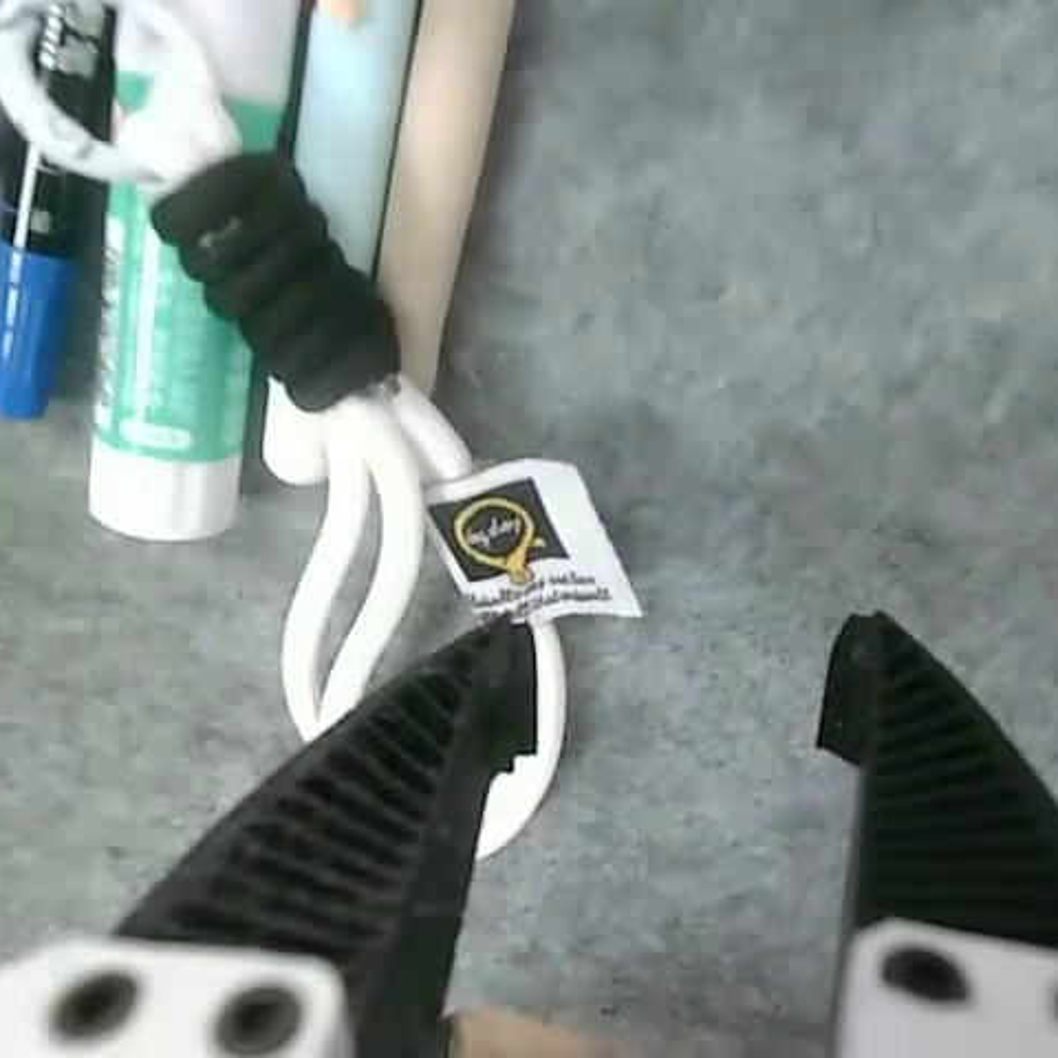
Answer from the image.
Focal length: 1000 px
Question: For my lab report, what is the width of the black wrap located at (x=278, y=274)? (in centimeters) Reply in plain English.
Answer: The black wrap located at (x=278, y=274) is roughly 1.5 centimeters across.

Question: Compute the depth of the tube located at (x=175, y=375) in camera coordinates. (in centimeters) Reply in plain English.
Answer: The distance between the lens and the tube located at (x=175, y=375) is 13.3 centimeters.

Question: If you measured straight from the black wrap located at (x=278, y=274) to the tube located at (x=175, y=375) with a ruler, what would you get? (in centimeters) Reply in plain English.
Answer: The distance of the black wrap located at (x=278, y=274) from the tube located at (x=175, y=375) is about 2.7 centimeters.

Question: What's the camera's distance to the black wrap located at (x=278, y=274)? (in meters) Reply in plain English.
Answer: Seen from the camera, the black wrap located at (x=278, y=274) lies at a depth of 0.116 meters.

